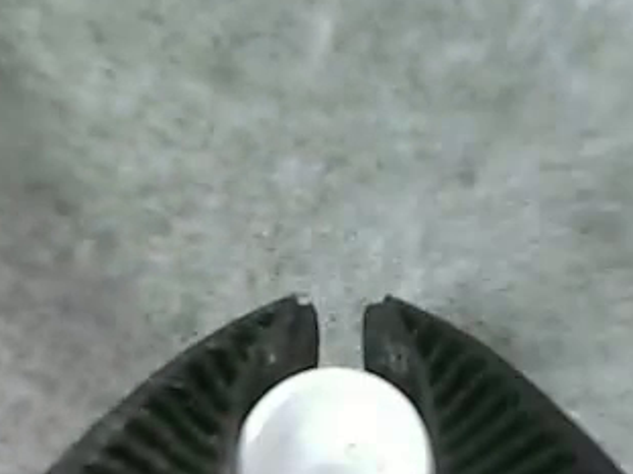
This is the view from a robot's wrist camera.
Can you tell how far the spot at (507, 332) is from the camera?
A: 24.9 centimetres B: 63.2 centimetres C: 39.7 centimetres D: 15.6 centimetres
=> D
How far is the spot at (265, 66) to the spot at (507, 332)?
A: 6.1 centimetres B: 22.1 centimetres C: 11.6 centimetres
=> A
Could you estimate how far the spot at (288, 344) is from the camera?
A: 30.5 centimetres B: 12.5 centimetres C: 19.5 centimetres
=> B
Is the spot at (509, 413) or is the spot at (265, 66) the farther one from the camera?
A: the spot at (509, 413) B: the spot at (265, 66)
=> B
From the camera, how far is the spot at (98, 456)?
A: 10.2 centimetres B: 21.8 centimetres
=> A
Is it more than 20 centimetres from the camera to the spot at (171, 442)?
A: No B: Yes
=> A
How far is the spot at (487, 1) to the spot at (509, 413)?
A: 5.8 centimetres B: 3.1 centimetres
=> A
